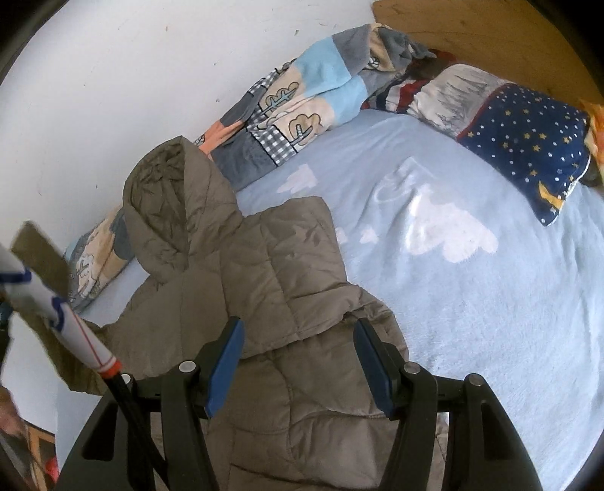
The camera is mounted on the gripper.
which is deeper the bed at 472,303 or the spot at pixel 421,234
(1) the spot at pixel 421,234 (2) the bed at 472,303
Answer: 1
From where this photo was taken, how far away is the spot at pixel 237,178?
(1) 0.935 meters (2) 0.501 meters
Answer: 2
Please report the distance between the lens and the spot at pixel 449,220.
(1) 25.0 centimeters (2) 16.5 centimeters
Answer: 1
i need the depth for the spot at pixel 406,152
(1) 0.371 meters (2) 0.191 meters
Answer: 1
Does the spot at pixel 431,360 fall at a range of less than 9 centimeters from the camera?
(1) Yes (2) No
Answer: 2
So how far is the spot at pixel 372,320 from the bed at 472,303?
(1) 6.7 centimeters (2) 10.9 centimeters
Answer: 2
